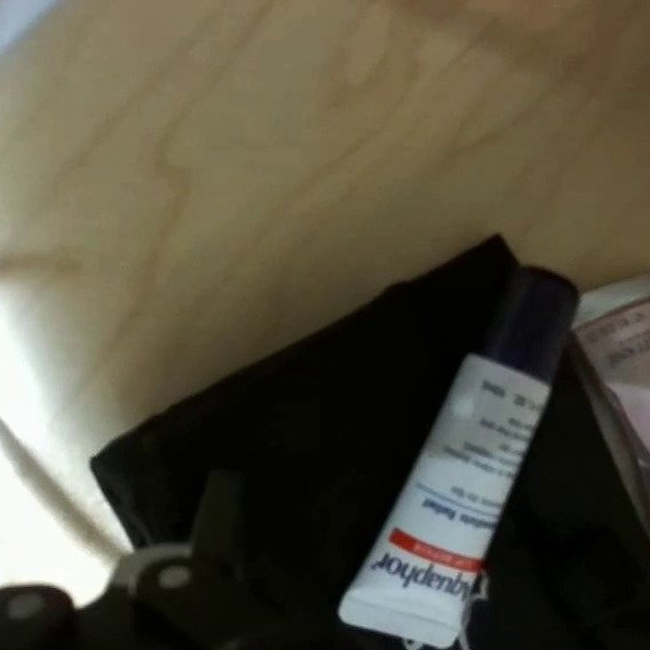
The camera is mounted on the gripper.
Operator: Could you tell me whether the white Aquaphor tube seen at <452, 493> would fit into a gap 0.3in wide? Answer yes or no.
Robot: No.
Operator: Depth to the black pouch seen at <320, 378>, please.
Robot: 7.1in.
Operator: Need the white Aquaphor tube seen at <452, 493>'s length.
Robot: 3.4in.
